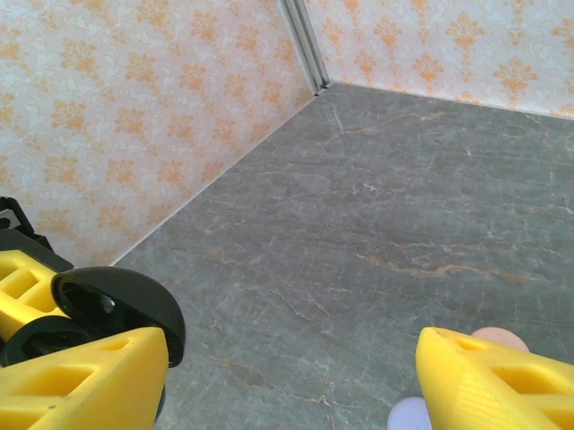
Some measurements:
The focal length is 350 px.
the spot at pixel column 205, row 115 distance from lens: 71.6 centimetres
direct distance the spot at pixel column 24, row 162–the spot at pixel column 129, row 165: 16.1 centimetres
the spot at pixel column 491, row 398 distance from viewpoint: 6.0 centimetres
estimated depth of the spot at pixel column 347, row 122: 64.3 centimetres
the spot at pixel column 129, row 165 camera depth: 66.3 centimetres
